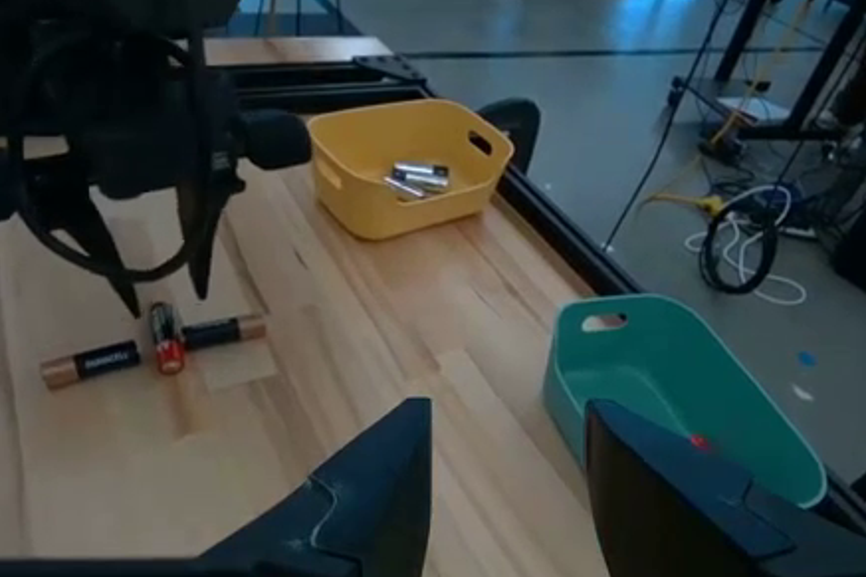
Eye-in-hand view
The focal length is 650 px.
depth reading for the yellow bin:
56.9 centimeters
estimated width of the yellow bin:
16.2 centimeters
point-to-point distance the yellow bin seen at <423, 131>–the copper-tipped battery seen at <163, 318>:
29.1 centimeters
